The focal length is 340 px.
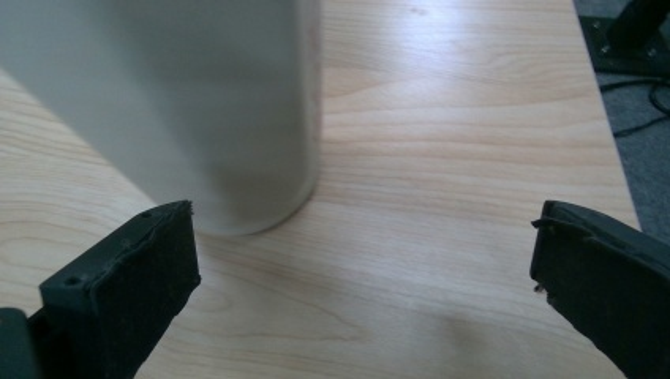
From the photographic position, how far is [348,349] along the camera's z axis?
122 millimetres

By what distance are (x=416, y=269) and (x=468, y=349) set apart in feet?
0.108

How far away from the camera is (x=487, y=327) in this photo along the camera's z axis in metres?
0.124

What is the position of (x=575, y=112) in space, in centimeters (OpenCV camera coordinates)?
(12.4, -4.0, 17.4)

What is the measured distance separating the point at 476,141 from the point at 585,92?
0.236 feet

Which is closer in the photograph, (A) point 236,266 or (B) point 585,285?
(B) point 585,285

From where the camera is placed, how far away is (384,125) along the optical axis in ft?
0.574

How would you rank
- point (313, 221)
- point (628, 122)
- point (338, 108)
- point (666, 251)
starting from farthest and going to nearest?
point (628, 122) > point (338, 108) > point (313, 221) > point (666, 251)

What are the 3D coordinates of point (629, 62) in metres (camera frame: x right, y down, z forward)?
(1.053, -0.456, 1.211)

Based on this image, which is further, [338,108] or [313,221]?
[338,108]

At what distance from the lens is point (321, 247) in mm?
143

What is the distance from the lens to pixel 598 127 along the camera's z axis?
0.555 ft

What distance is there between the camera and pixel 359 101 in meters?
0.184

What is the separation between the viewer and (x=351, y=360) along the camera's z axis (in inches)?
4.73

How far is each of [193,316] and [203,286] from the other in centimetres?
1.2

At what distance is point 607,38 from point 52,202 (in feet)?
5.621

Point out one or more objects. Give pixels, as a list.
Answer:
- cup (196, 101)

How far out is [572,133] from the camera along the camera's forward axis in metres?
0.167
